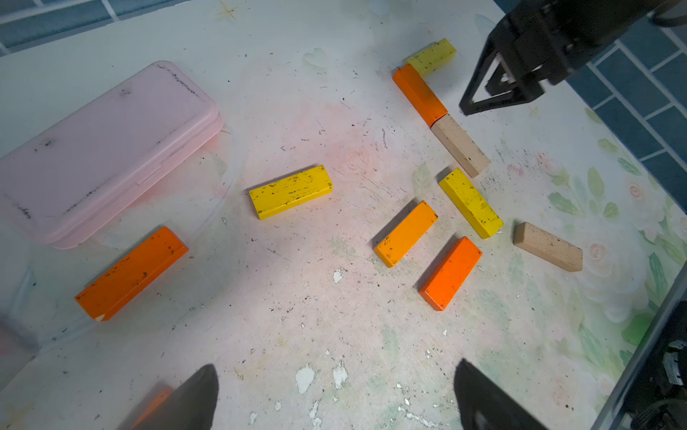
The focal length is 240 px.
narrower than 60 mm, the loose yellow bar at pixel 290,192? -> Yes.
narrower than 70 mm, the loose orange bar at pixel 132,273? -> Yes.
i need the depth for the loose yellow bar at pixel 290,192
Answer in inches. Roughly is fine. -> About 10 in.
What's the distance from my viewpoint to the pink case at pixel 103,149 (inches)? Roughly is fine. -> About 9 in.
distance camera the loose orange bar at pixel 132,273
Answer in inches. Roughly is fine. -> About 9 in.
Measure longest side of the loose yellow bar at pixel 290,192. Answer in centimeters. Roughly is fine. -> About 9 cm.
